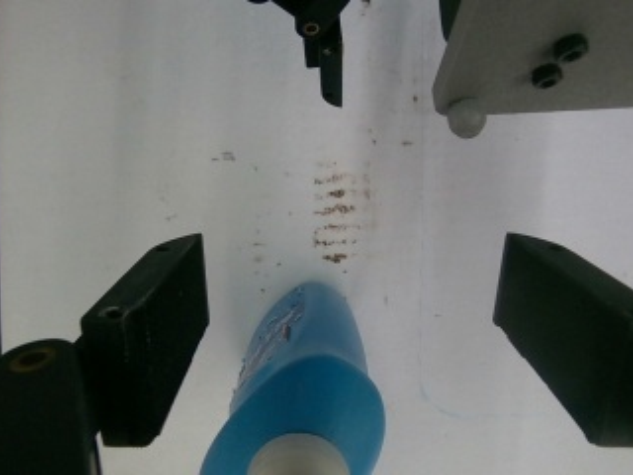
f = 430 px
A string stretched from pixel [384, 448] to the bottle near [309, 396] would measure 21 cm.
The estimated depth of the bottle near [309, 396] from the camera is 15 cm.
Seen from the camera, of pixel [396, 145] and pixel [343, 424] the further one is pixel [396, 145].
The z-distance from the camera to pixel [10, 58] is 29 cm.
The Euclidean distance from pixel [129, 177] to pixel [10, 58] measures 12 cm.
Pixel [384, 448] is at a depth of 32 cm.
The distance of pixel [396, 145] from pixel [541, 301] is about 22 cm.
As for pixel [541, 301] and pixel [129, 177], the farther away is pixel [129, 177].
